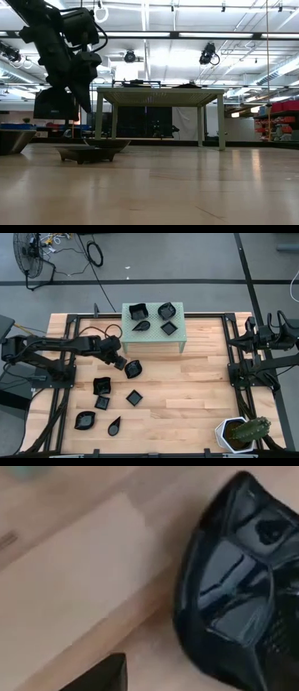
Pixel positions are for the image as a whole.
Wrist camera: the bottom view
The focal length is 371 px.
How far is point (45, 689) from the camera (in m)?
0.160
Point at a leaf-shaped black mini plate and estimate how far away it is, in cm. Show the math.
Position in the image: (255, 582)
Endpoints: (210, 675), (295, 512)
Span in the image = √((295 - 210)² + (675 - 512)²) = 184 px
Real span ≈ 8.7 cm
Depth = focal length × real span / span in the image = 371 × 8.7 / 184 = 17.5 cm
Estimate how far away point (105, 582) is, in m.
0.168
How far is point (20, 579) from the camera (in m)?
0.155
